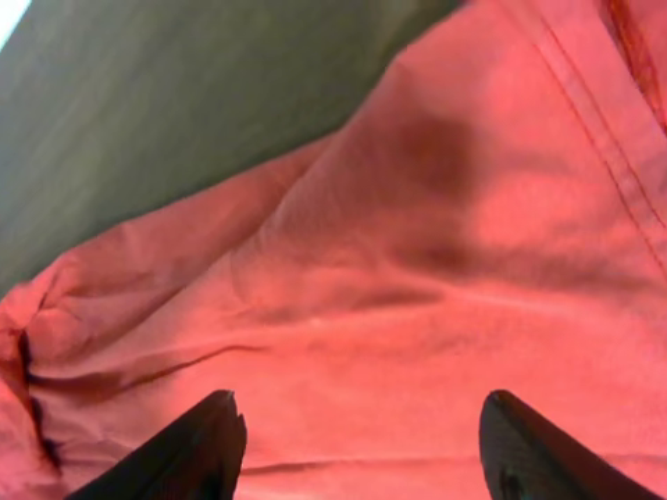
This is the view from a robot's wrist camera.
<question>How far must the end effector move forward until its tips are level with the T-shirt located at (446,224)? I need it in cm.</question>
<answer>8.9</answer>
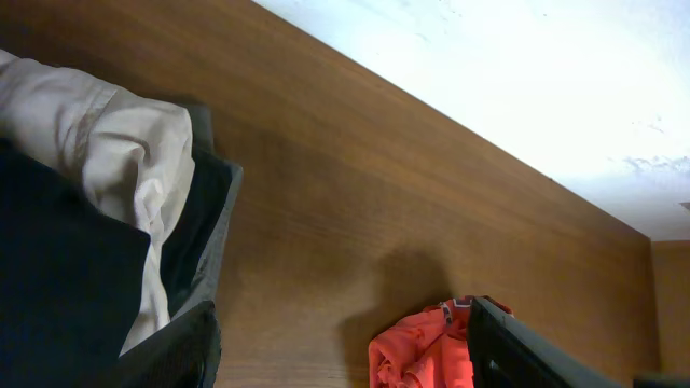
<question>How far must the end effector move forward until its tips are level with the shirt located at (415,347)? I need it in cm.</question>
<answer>21.1</answer>
